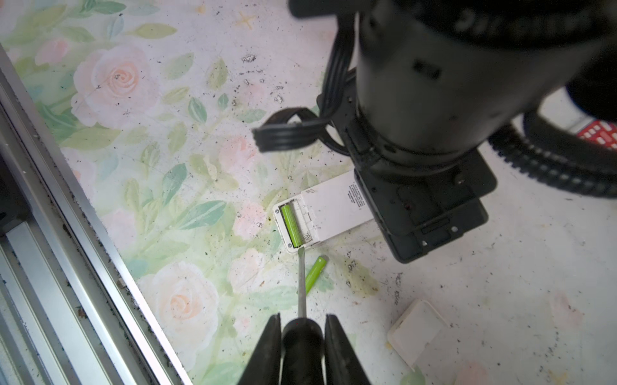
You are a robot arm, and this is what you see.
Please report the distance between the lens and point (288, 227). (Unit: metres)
0.230m or so.
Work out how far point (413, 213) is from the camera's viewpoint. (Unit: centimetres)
It's 13.2cm away.
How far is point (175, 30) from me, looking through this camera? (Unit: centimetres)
Close to 29.1cm.
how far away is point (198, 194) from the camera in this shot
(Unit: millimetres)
It's roughly 244mm from the lens.
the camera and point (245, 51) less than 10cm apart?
No
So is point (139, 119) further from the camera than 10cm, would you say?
Yes
